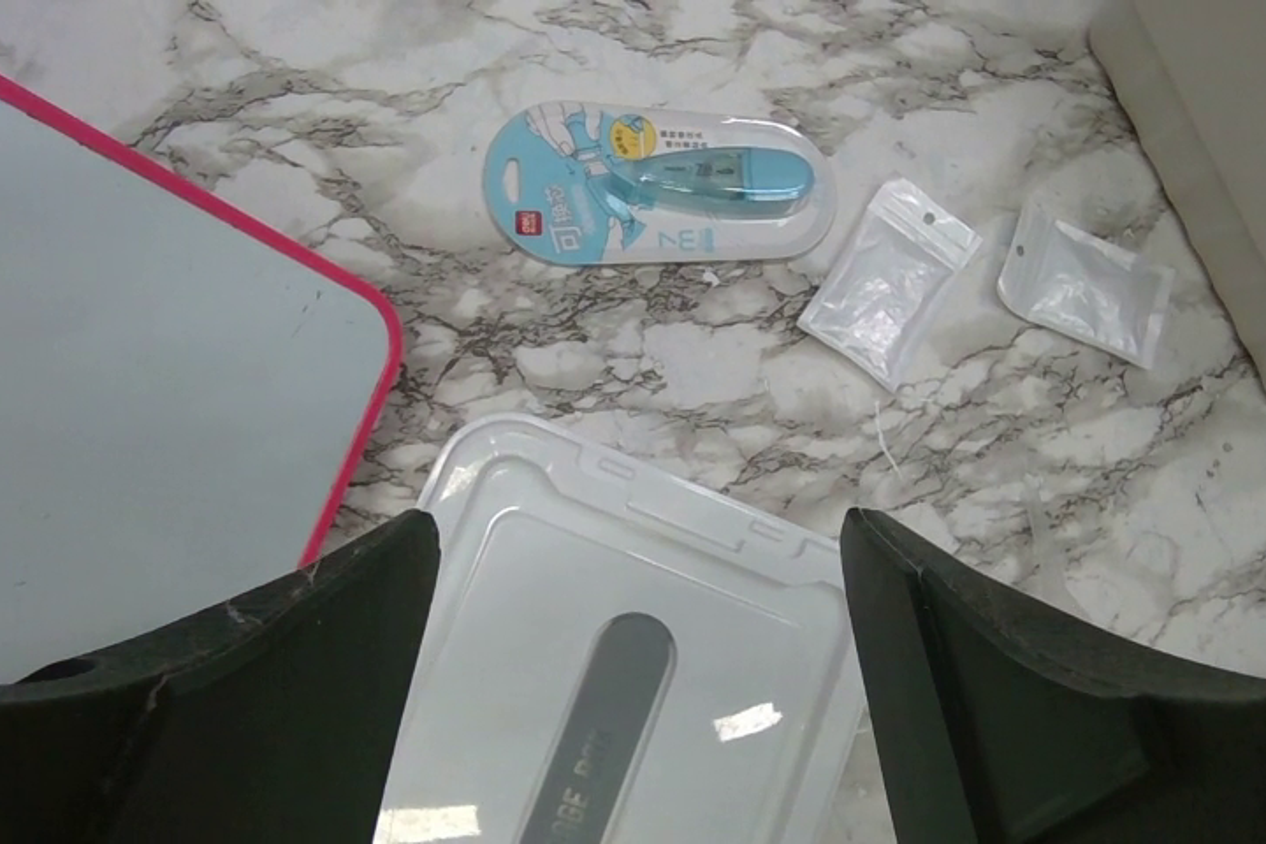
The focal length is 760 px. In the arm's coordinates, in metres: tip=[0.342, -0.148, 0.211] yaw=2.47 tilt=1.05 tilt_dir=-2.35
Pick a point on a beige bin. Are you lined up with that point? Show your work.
Beige bin: pixel (1261, 83)
Spot straight below the gripper: (583, 546)
Gap right in the image ≈ 0.295 m
Gap up in the image ≈ 0.204 m
Image right, in the arm's axes = (cos(yaw), sin(yaw)) = (cos(2.47), sin(2.47)) = (-0.783, 0.622)
Image up, in the arm's axes = (-sin(yaw), cos(yaw)) = (-0.622, -0.783)
Move = gap right × image right + gap up × image up = 0.295 × (-0.783, 0.622) + 0.204 × (-0.622, -0.783) = (-0.358, 0.024) m
Target = tip + move = (0.342, -0.148) + (-0.358, 0.024) = (-0.016, -0.124) m
Distance to move = √((-0.358)² + 0.024²) = 0.359 m
Lined up (within 0.02 m)? 0.359 ≥ 0.02, so no
